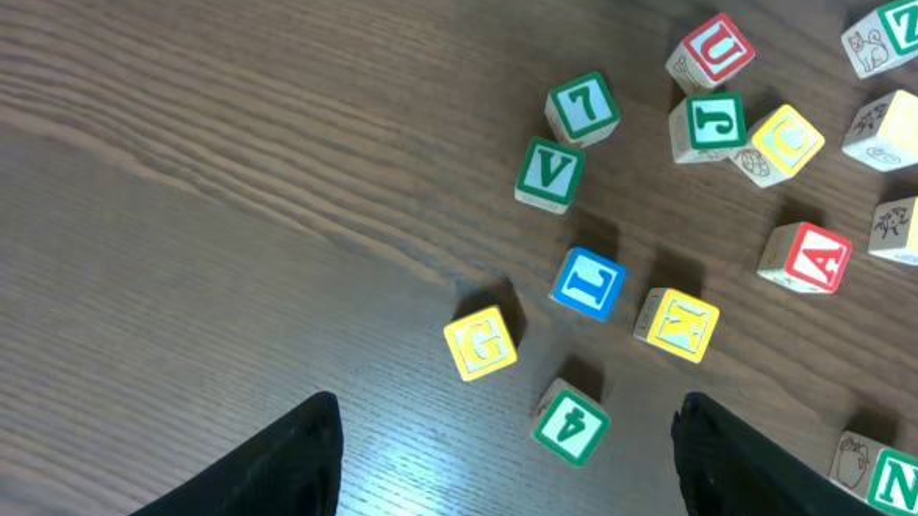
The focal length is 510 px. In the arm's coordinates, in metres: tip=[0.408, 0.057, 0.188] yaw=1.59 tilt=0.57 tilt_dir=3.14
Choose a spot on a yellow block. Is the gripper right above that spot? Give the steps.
Yellow block: at (480, 344)
Going straight down, the gripper lands at: (496, 345)
Offset right in the image ≈ -0.008 m
Offset up in the image ≈ 0.000 m
Image right, in the arm's axes = (cos(yaw), sin(yaw)) = (cos(1.59), sin(1.59)) = (-0.019, 1.000)
Image up, in the arm's axes = (-sin(yaw), cos(yaw)) = (-1.000, -0.019)
Move = offset right × image right + offset up × image up = -0.008 × (-0.019, 1.000) + 0.000 × (-1.000, -0.019) = (0.000, -0.008) m
New position = tip + move = (0.408, 0.057) + (0.000, -0.008) = (0.408, 0.049) m
Length of the move = √(0.000² + (-0.008)²) = 0.008 m
Lined up (within 0.02 m)? 0.008 < 0.02, so yes
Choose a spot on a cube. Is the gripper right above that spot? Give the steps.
Cube: at (898, 32)
Going straight down, the gripper lands at: (496, 345)
Offset right in the image ≈ 0.215 m
Offset up in the image ≈ 0.170 m
Image right, in the arm's axes = (cos(yaw), sin(yaw)) = (cos(1.59), sin(1.59)) = (-0.019, 1.000)
Image up, in the arm's axes = (-sin(yaw), cos(yaw)) = (-1.000, -0.019)
Move = offset right × image right + offset up × image up = 0.215 × (-0.019, 1.000) + 0.170 × (-1.000, -0.019) = (-0.174, 0.212) m
New position = tip + move = (0.408, 0.057) + (-0.174, 0.212) = (0.234, 0.269) m
Length of the move = √((-0.174)² + 0.212²) = 0.274 m
Lined up (within 0.02 m)? 0.274 ≥ 0.02, so no
